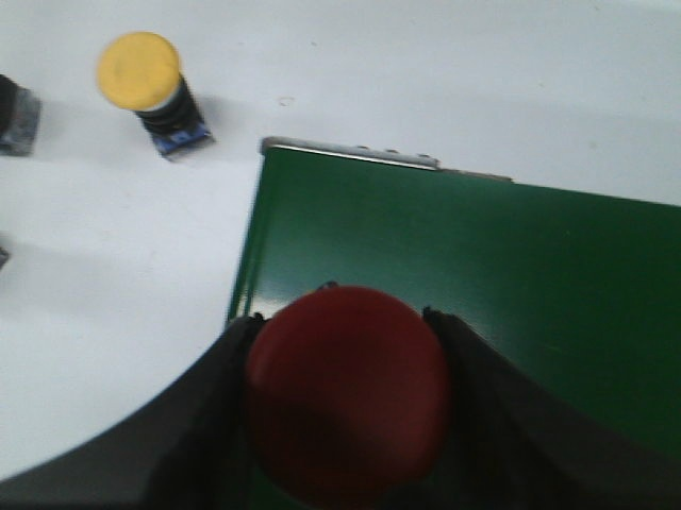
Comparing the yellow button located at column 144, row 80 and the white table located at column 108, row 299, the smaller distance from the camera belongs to the yellow button.
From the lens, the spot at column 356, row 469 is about 9.2 centimetres away.
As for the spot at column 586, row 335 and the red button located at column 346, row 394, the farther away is the spot at column 586, row 335.
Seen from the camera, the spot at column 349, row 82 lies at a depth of 31.2 centimetres.
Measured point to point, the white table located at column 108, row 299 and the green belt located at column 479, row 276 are 19.8 centimetres apart.
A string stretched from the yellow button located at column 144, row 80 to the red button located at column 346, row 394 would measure 19.1 centimetres.
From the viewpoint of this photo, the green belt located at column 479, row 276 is 22.0 centimetres away.
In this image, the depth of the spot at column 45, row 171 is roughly 30.1 centimetres.
